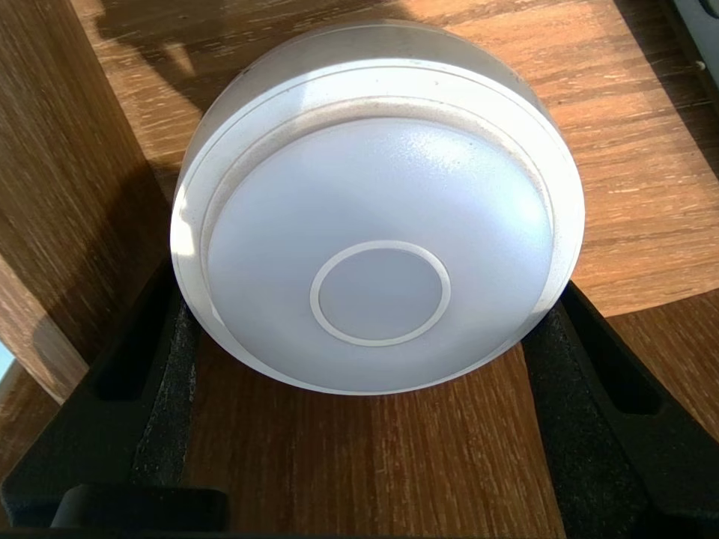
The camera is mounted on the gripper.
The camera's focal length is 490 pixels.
Question: Please verify whether the lens is less than 0.05 metres from point (x=129, y=242). (Y/N)
Answer: N

Question: how far between point (x=678, y=451) and point (x=683, y=232)
(Unit: meters)
Answer: Estimated: 0.115 metres.

Question: Find the real distance, not the image one, between point (x=572, y=141) and point (x=687, y=374). (Unit: meters)
Answer: About 0.086 metres.

Question: Could you estimate how far point (x=678, y=451) is from the camera, in meters?
Answer: It's about 0.073 metres away.

Question: What's the depth to point (x=687, y=374), in meters?
Answer: 0.162 metres, roughly.

